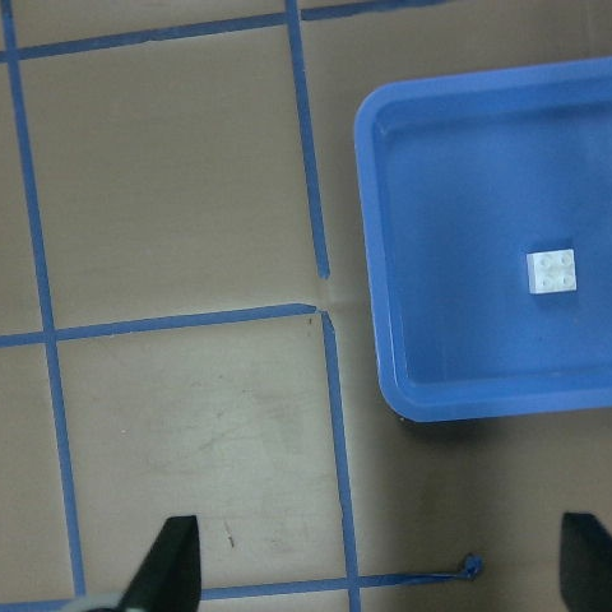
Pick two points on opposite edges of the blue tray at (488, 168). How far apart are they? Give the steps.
True size: about 26.5 cm
Edge pixels: (546, 65), (579, 407)
Size in pixels = sqrt((579 - 546)^2 + (407 - 65)^2) = 344 px
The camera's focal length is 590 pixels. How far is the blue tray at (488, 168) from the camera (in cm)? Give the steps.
Distance = focal length * true size / size in pixels = 590 * 26.5 / 344 = 45.5 cm
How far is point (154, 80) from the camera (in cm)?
49.5
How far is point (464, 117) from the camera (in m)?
0.49
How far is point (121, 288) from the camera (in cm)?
50.5
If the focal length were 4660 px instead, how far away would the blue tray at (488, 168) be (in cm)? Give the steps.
Distance = focal length * true size / size in pixels = 4660 * 26.5 / 344 = 359.0 cm
